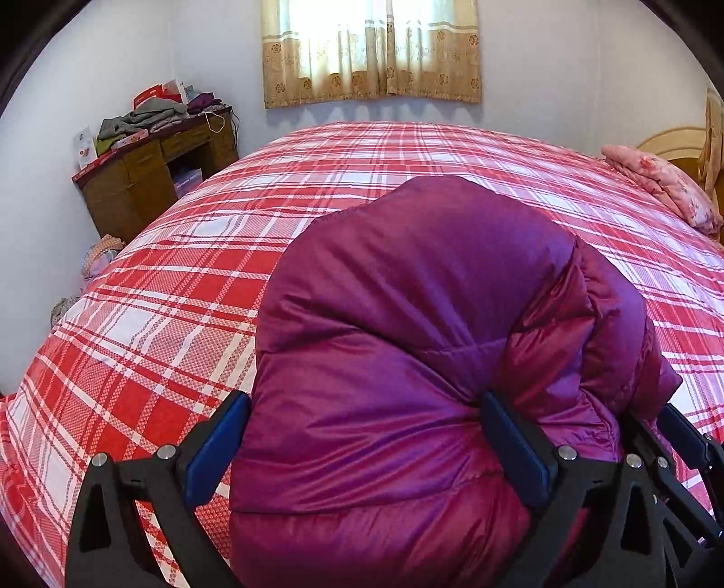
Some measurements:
The distance from the camera to the surface at column 584, row 257 is 9.2 cm.
Judging by eye, the surface at column 380, row 123 is 88.9 cm from the camera.
As the crow flies, the surface at column 449, row 262 to the surface at column 228, row 362 is 15.1 cm.
